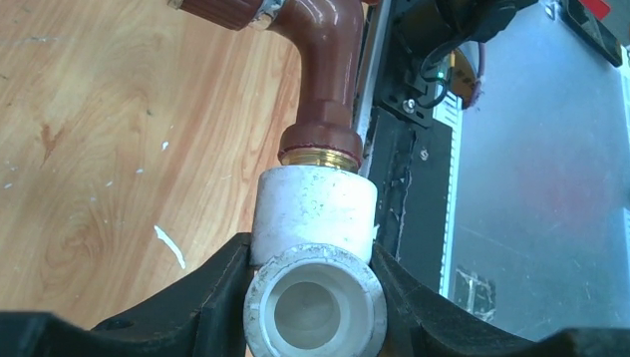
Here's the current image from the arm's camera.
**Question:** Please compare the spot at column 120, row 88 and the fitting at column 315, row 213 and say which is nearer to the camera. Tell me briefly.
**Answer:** I'd say the fitting at column 315, row 213.

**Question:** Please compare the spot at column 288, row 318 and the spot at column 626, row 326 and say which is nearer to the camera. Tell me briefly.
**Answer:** I'd say the spot at column 288, row 318.

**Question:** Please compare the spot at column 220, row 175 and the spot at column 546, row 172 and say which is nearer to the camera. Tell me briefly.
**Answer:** I'd say the spot at column 220, row 175.

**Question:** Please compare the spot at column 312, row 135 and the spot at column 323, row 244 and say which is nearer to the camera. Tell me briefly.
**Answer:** I'd say the spot at column 323, row 244.

